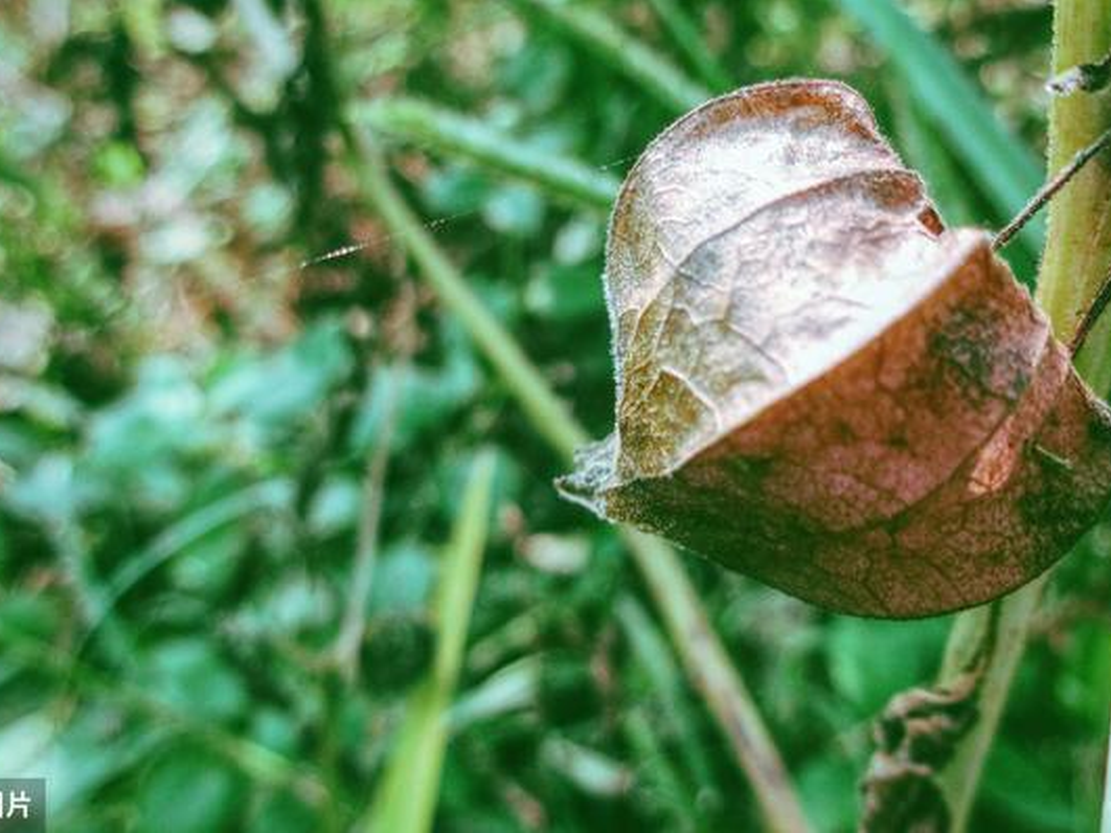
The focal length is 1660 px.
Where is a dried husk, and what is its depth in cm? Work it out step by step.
Position in the image: (831, 369)
Edge pixels: (643, 155), (1019, 582)
Span in the image = sqrt((1019 - 643)^2 + (582 - 155)^2) = 569 px
Real span: about 2.6 cm
Distance from the camera = focal length * real span / span in the image = 1660 * 2.6 / 569 = 7.6 cm
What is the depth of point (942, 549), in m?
0.08
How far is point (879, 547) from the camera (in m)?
0.08
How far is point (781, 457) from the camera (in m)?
0.07
